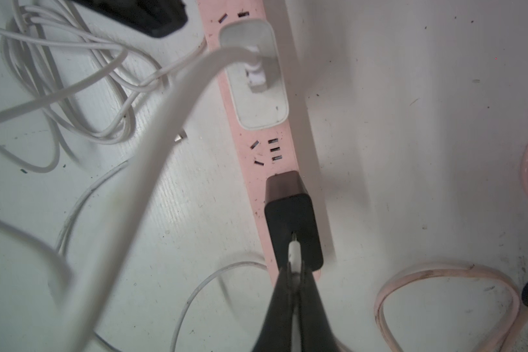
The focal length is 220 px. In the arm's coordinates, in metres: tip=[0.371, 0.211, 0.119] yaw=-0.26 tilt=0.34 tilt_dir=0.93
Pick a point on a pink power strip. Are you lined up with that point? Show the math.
Pink power strip: pixel (230, 0)
Going straight down, the gripper lands at: (287, 241)
Error right in the picture ≈ -0.036 m
Error up in the picture ≈ 0.139 m
Picture right, in the arm's axes = (cos(yaw), sin(yaw)) = (cos(-0.26), sin(-0.26)) = (0.966, -0.257)
Picture up, in the arm's axes = (-sin(yaw), cos(yaw)) = (0.257, 0.966)
Move = error right × picture right + error up × picture up = -0.036 × (0.966, -0.257) + 0.139 × (0.257, 0.966) = (0.001, 0.144) m
Target = tip + move = (0.371, 0.211) + (0.001, 0.144) = (0.372, 0.355) m
Distance to move = √(0.001² + 0.144²) = 0.144 m
Lined up (within 0.02 m)? 0.144 ≥ 0.02, so no
